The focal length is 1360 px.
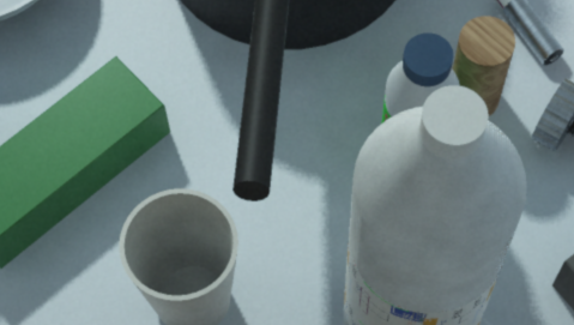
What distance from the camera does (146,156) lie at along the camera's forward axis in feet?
3.12

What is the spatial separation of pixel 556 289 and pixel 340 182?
164mm

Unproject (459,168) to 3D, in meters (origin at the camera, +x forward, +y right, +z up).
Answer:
(0.633, 0.081, -0.003)

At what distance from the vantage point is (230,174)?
946 mm

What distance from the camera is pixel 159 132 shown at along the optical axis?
0.95m

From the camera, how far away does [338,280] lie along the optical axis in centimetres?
91.3

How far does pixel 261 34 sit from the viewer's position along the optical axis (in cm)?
84.8

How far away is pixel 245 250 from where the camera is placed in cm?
92.3

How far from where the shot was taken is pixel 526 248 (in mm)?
920

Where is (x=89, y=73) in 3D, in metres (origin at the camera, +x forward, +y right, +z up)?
(0.980, -0.142, 0.064)

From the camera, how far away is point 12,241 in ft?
2.96

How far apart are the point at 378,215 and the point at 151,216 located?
0.21 metres
